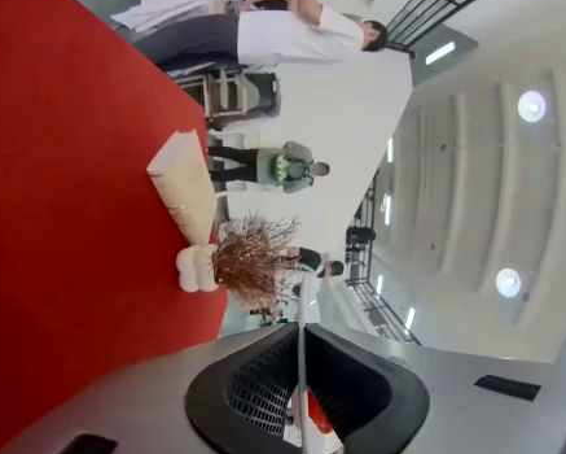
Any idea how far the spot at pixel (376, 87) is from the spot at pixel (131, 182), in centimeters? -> 389.8 cm
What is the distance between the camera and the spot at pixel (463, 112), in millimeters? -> 3465 mm
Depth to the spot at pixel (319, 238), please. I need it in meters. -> 3.695 m
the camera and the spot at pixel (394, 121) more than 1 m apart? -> Yes
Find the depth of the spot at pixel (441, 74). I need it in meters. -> 2.981 m
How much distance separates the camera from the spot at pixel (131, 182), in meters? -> 0.249 m
